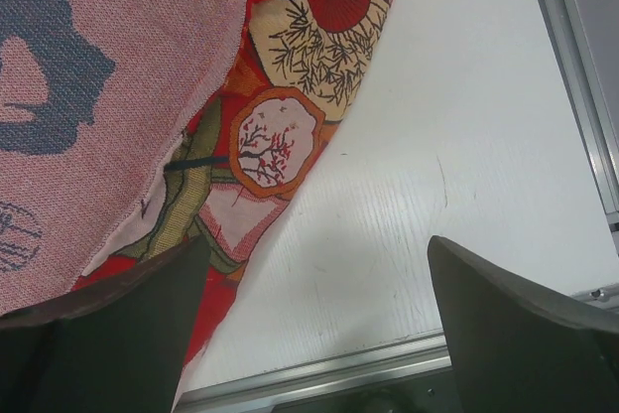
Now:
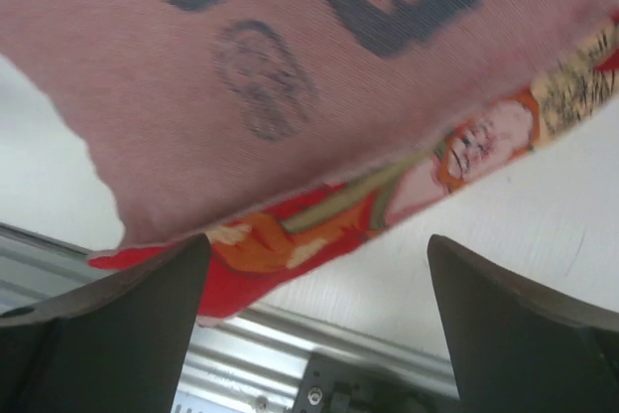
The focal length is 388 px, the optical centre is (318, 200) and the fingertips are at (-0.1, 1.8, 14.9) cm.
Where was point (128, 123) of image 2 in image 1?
out of view
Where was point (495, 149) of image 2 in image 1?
[290, 142]
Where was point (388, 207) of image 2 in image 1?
[223, 247]
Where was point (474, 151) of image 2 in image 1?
[269, 156]
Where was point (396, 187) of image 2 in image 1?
[206, 229]
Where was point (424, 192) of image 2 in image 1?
[248, 215]
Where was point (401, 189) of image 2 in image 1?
[214, 227]
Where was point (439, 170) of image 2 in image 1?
[250, 190]
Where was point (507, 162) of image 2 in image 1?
[322, 144]
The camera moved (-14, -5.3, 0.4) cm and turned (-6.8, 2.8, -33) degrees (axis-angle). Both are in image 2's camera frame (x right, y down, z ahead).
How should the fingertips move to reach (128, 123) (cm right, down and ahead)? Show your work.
In image 1: out of view, so can't triangulate
Depth by eye ≈ 20.5 cm
Right of the camera = (x - centre x) · depth / focal length = (128 - 318) · 20.5 / 388 = -10.0 cm
Down from the camera = (y - centre y) · depth / focal length = (123 - 200) · 20.5 / 388 = -4.1 cm
Offset = (right, down, depth) - fingertips = (-10.0, -4.1, 20.5) - (-0.1, 1.8, 14.9) = (-9.9, -5.9, 5.6) cm
Between the fingers? no
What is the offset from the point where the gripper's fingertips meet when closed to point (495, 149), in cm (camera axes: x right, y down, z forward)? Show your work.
In image 1: (290, 142)
Lens distortion: small
Without the rotation = (290, 142) rotated by (6.8, -2.8, 33) degrees = (321, 85)
Disparity in x = 321 - 495 = -174 px
Pixels from centre = 321 - 318 = 3 px
Depth = (focal length · move right - pixels from centre · move ahead) / disparity = (388 · (-14) - 3 · 0.4) / (-174) = (-5432 - 1.2) / (-174) = -5433.2 / (-174) = 31.2 cm
Right of the camera = (x - centre x) · depth / focal length = (495 - 318) · 31.2 / 388 = 14.2 cm
Down from the camera = (y - centre y) · depth / focal length = (149 - 200) · 31.2 / 388 = -4.1 cm
Offset = (right, down, depth) - fingertips = (14.2, -4.1, 31.2) - (-0.1, 1.8, 14.9) = (14.3, -5.9, 16.3) cm
Between the fingers? no
